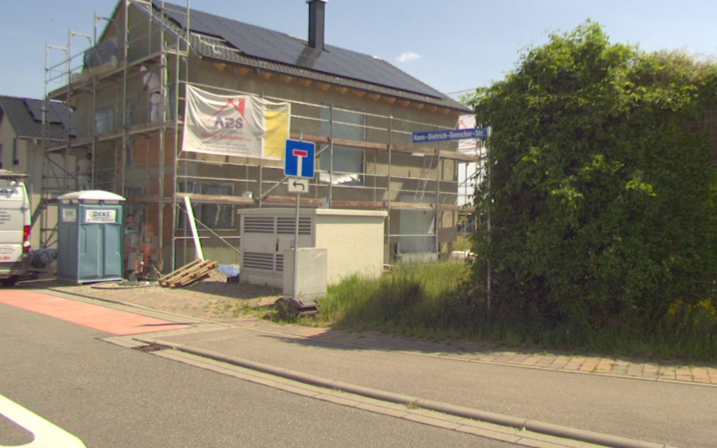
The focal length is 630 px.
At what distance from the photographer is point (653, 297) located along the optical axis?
26.8ft

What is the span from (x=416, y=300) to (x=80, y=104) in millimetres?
20201

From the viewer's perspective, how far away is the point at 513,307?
29.1 feet

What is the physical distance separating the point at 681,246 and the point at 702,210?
0.57 meters

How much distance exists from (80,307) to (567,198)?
9.32 meters

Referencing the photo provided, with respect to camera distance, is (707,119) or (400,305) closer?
(707,119)

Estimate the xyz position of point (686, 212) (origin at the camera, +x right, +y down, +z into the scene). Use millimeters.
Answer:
(4530, -148, 8456)

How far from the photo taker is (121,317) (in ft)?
36.7

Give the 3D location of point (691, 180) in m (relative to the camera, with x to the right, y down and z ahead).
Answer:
(4.62, -0.58, 8.47)

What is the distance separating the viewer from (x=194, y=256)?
60.4 ft

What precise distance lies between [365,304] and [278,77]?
10.7 m

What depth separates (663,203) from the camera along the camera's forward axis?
821cm

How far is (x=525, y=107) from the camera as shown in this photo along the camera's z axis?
354 inches

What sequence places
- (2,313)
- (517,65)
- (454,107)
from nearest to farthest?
(517,65) < (2,313) < (454,107)

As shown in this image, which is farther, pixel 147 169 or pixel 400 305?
pixel 147 169

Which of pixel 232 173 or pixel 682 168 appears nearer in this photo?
pixel 682 168

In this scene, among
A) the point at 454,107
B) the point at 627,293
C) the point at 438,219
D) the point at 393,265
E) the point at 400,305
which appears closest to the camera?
the point at 627,293

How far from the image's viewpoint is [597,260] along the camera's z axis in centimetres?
818

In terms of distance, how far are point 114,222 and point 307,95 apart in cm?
755

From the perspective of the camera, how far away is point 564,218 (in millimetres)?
8344

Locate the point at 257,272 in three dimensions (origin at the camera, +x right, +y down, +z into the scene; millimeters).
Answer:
(-2288, 1074, 14680)

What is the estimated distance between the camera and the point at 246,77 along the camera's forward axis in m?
18.8

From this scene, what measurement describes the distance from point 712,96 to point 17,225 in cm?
1456
